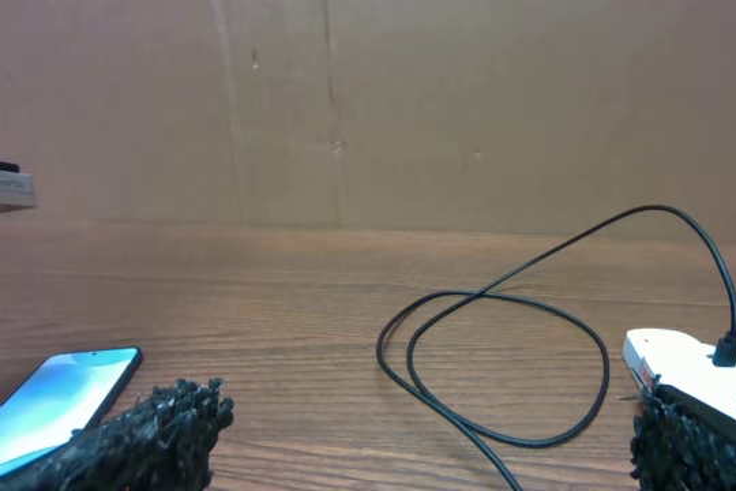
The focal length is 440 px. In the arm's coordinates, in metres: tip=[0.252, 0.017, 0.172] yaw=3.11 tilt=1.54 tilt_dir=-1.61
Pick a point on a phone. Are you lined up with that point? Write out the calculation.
Phone: pixel (62, 401)
Going straight down, the gripper lands: below the picture
Error right in the picture ≈ -0.273 m
Error up in the picture ≈ 0.169 m
Picture right, in the arm's axes = (cos(yaw), sin(yaw)) = (cos(3.11), sin(3.11)) = (-1.000, 0.032)
Picture up, in the arm's axes = (-sin(yaw), cos(yaw)) = (-0.032, -1.000)
Move = error right × picture right + error up × picture up = -0.273 × (-1.000, 0.032) + 0.169 × (-0.032, -1.000) = (0.268, -0.178) m
Target = tip + move = (0.252, 0.017) + (0.268, -0.178) = (0.520, -0.161) m
Distance to move = √(0.268² + (-0.178)²) = 0.322 m
Lined up (within 0.02 m)? 0.322 ≥ 0.02, so no
